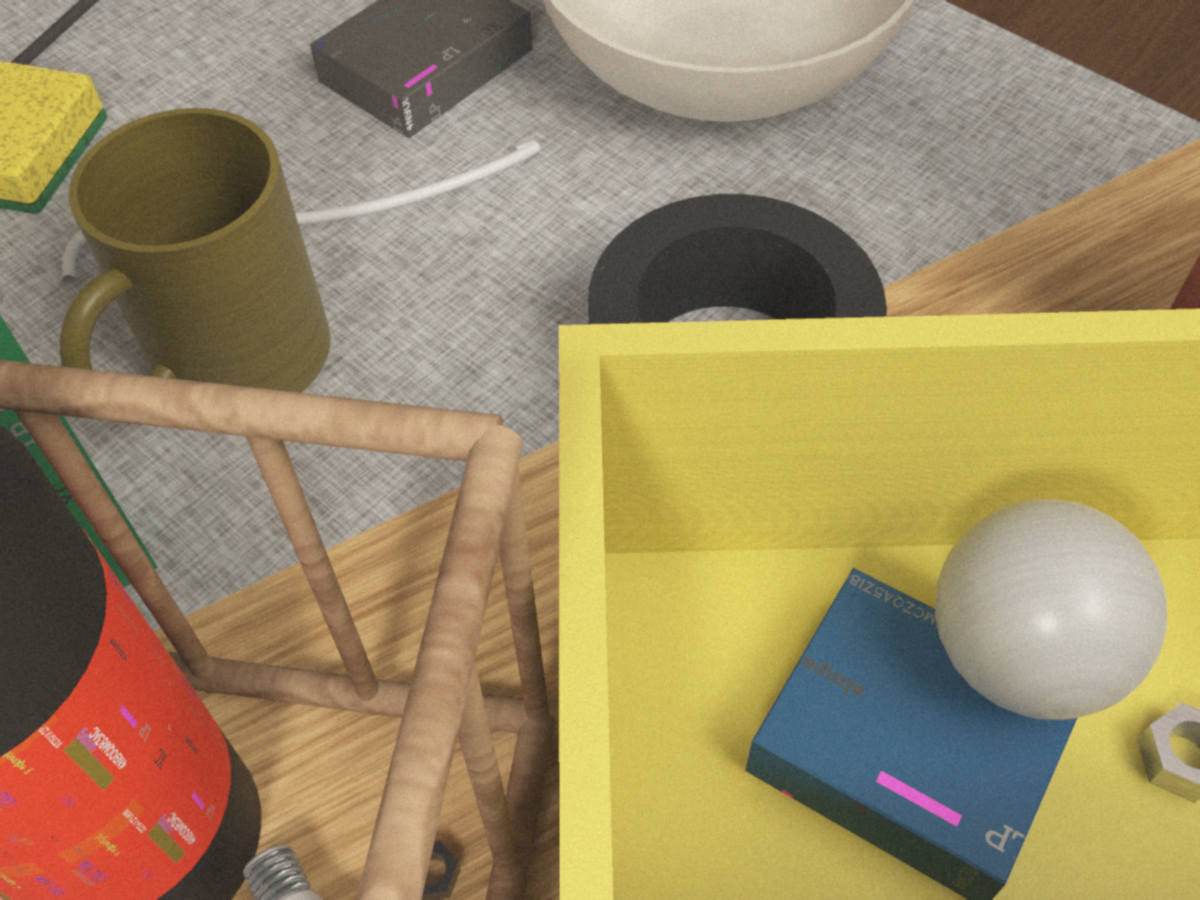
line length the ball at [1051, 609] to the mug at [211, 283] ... 30.1 centimeters
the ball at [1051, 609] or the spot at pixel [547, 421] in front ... The ball at [1051, 609]
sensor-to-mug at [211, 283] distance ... 44.4 centimeters
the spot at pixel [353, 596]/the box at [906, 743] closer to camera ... The box at [906, 743]
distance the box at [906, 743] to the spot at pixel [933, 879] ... 4.5 centimeters
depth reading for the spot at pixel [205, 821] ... 36.0 centimeters
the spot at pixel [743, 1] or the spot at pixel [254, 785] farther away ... The spot at pixel [743, 1]
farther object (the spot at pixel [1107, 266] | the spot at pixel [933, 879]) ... The spot at pixel [1107, 266]
